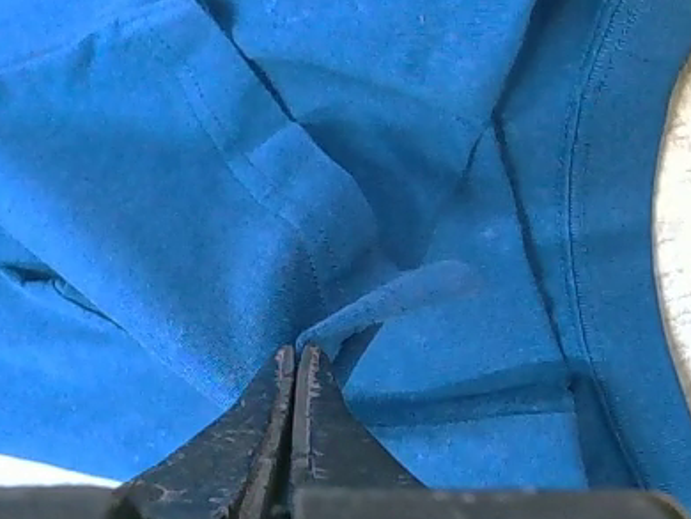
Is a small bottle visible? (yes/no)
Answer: no
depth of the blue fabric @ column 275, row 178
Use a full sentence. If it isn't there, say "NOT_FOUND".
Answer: The blue fabric @ column 275, row 178 has a depth from the camera of 8.6in.
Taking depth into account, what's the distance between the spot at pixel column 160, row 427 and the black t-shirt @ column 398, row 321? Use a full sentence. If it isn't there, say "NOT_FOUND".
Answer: NOT_FOUND
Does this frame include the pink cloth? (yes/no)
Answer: no
